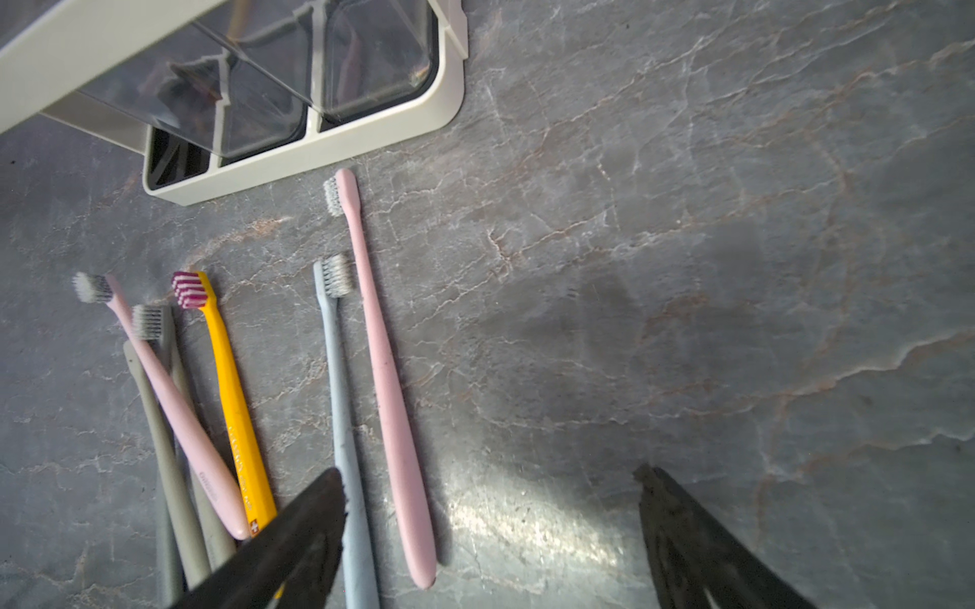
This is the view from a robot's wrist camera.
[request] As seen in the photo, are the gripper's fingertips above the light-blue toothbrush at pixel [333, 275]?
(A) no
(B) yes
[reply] A
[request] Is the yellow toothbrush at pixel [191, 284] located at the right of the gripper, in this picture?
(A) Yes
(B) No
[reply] B
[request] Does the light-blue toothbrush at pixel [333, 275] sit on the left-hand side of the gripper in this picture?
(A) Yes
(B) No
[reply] A
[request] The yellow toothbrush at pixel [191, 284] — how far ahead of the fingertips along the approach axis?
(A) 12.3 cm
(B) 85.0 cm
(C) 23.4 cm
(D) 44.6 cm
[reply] A
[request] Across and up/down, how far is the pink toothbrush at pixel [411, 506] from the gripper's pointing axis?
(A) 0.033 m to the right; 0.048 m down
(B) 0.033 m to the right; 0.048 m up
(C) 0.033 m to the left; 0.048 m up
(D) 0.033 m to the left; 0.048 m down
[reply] D
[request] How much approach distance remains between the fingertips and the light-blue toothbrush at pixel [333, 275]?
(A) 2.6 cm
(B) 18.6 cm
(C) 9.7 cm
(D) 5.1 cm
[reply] C
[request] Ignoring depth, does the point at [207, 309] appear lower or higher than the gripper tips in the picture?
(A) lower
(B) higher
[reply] B
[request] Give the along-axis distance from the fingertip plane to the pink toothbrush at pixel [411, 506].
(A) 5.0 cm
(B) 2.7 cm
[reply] B
